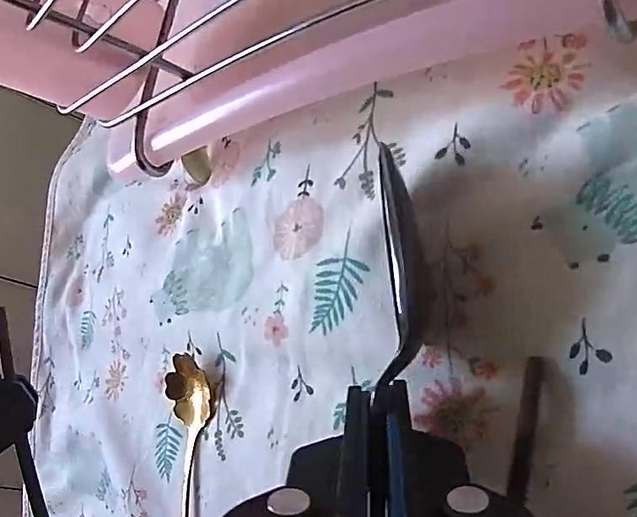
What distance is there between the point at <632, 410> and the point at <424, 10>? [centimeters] 10.0 centimeters
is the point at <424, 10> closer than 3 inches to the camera no
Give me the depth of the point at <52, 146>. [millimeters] 906 millimeters
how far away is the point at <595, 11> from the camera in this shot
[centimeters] 8.6 centimeters
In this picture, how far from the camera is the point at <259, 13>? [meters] 0.152 meters
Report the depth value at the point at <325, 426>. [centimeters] 14.5 centimeters
